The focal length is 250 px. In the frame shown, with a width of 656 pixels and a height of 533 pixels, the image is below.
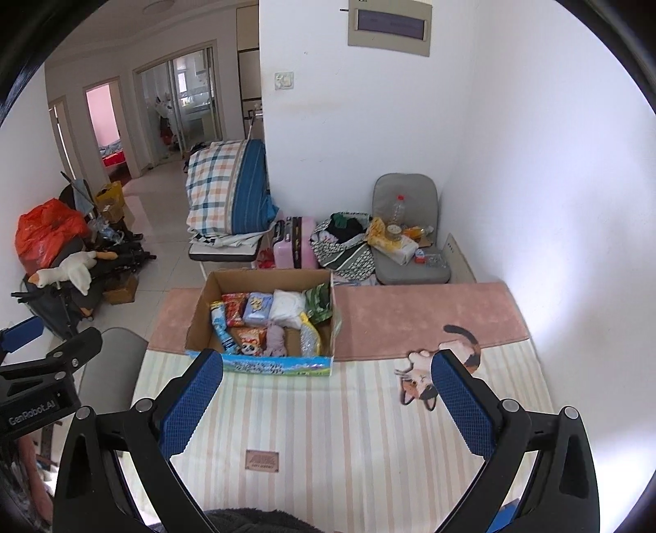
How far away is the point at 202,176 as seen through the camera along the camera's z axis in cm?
125.6

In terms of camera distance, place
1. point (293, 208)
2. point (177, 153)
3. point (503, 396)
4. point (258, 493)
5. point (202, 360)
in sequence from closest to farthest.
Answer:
point (202, 360)
point (258, 493)
point (503, 396)
point (293, 208)
point (177, 153)

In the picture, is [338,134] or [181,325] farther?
[338,134]

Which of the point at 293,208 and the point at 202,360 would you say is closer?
the point at 202,360

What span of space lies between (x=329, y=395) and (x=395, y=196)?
111.3cm

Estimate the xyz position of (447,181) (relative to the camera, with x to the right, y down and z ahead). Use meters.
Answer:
(0.689, -0.555, 1.231)

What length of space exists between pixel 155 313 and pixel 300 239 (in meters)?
1.24

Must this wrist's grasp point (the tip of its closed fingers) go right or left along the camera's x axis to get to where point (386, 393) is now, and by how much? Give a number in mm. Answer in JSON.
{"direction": "right", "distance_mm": 145}

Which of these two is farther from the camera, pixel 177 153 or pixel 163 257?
pixel 177 153

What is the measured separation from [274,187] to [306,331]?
1015 millimetres

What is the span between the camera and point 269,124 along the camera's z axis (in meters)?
1.08

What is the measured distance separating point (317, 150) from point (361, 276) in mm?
702

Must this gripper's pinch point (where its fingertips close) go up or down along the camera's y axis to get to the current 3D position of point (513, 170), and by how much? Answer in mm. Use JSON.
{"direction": "up", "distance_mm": 443}

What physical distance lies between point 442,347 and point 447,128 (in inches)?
43.10

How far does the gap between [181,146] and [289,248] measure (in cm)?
397.5

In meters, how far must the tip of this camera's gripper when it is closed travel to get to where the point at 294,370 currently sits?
0.46

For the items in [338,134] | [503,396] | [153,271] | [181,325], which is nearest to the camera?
[503,396]

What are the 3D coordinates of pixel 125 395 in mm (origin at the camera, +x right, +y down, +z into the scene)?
(-557, 323, 486)

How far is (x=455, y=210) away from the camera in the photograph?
46.59 inches

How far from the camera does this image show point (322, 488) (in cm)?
40.2

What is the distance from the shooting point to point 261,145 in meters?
1.34

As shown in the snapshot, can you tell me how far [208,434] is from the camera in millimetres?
464

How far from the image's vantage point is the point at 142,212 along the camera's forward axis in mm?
2543

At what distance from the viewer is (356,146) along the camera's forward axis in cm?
117.0

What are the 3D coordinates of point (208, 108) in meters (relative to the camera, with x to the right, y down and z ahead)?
(-1.973, -2.913, 3.239)

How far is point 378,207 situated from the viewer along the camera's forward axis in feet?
4.47

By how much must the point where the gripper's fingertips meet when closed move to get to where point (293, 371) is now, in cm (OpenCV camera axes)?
(-7.3, 17.2, 42.2)
